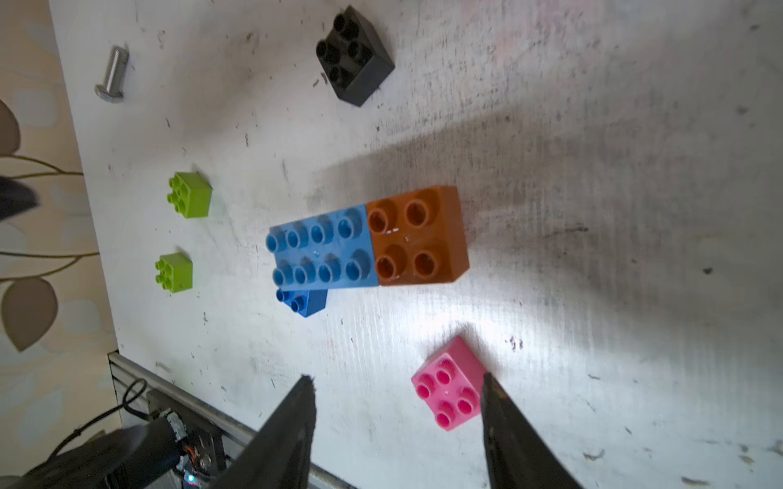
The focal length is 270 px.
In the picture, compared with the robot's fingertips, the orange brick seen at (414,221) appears higher.
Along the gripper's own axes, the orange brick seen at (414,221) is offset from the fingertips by 0.5 cm to the right, 5.1 cm up and 2.5 cm forward.
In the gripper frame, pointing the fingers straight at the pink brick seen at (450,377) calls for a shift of 2.5 cm to the right and 3.2 cm down.
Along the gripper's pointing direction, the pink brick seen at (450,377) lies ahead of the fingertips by 3.2 cm.
